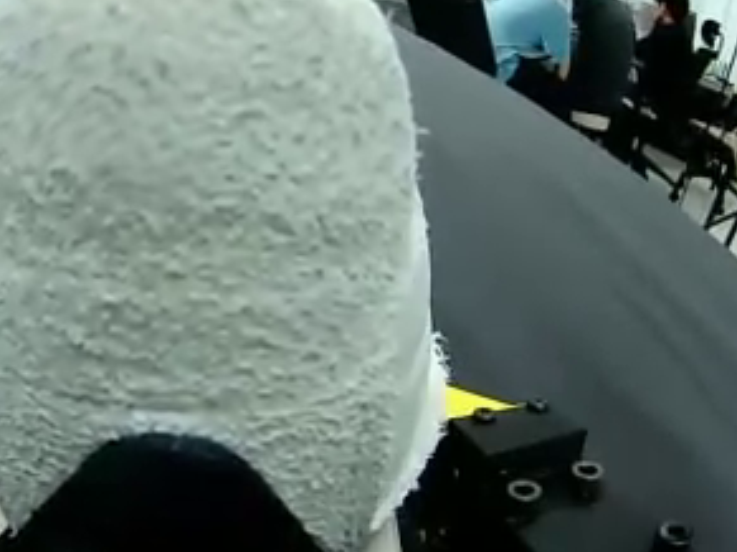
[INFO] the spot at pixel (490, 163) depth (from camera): 15.4 inches
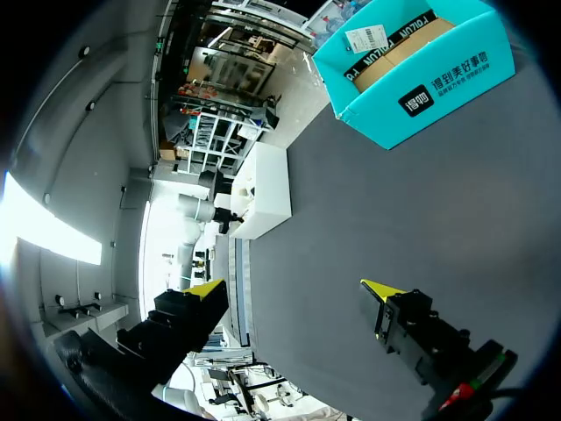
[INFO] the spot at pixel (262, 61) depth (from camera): 138.3 inches
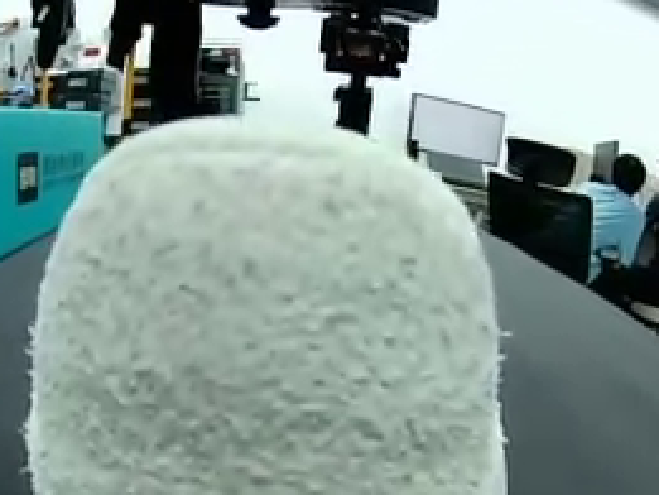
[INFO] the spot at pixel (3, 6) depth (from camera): 114.4 inches
